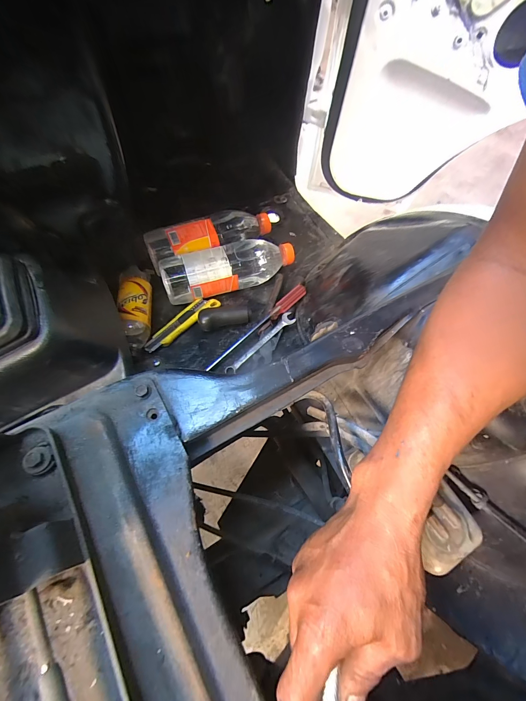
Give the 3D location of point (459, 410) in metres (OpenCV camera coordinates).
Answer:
(0.147, 0.045, 0.227)

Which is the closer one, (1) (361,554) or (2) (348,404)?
(1) (361,554)

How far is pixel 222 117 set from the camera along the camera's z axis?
0.714 meters

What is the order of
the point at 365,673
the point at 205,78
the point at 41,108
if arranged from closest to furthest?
the point at 365,673 < the point at 41,108 < the point at 205,78

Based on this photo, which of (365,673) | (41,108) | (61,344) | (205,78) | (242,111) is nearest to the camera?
(365,673)

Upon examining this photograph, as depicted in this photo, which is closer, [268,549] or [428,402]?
[428,402]

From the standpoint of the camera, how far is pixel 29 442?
0.226m

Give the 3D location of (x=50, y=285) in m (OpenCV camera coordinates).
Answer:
(-0.238, -0.073, 0.340)

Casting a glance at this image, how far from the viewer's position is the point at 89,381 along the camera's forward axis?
387 millimetres

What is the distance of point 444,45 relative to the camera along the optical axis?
51.4cm

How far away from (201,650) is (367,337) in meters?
0.270

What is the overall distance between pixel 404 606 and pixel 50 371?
37.9cm

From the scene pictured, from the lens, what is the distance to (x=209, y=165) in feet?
2.423

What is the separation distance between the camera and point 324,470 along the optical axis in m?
0.500

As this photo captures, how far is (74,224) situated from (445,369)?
54.9 centimetres

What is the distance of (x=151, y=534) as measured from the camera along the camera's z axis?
21.8cm

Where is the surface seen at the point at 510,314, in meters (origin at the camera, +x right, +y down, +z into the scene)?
(0.191, -0.028, 0.235)

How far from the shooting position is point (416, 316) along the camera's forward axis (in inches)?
12.68

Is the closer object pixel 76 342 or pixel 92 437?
pixel 92 437

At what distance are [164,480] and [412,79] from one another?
76.5cm

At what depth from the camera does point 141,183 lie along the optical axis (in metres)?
0.647

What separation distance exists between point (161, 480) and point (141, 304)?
0.357 m

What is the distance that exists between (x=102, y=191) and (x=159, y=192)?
0.214 meters
